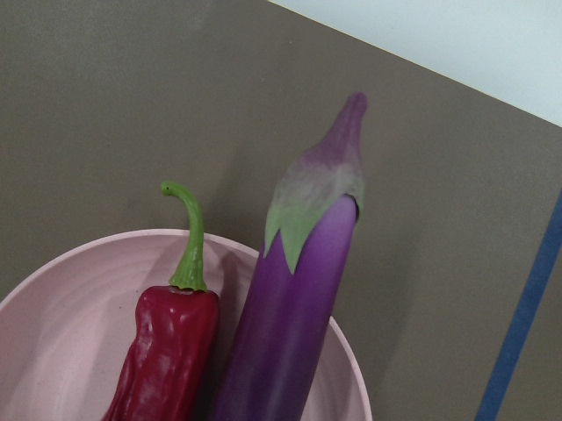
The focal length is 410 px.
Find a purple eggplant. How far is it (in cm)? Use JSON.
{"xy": [317, 203], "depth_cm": 15.4}
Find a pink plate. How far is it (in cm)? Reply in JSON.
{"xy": [67, 320], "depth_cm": 21.4}
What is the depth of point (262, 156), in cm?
23.2
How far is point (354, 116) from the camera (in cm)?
23.4
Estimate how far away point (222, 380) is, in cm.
17.6
